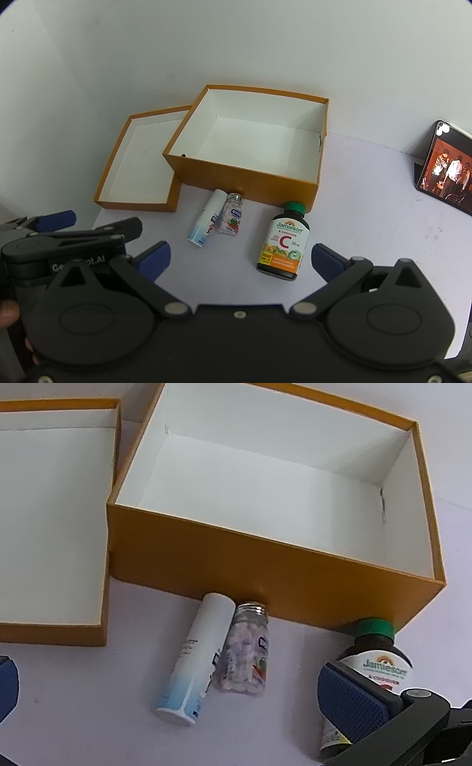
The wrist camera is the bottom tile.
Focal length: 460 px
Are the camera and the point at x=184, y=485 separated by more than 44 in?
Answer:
No
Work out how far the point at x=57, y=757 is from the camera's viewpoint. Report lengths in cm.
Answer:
About 41.7 cm
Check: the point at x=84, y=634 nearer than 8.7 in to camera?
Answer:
No
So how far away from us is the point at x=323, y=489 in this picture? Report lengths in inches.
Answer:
About 26.4 in
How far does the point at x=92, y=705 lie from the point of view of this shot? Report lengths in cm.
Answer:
About 45.6 cm
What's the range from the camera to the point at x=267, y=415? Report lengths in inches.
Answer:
About 24.8 in
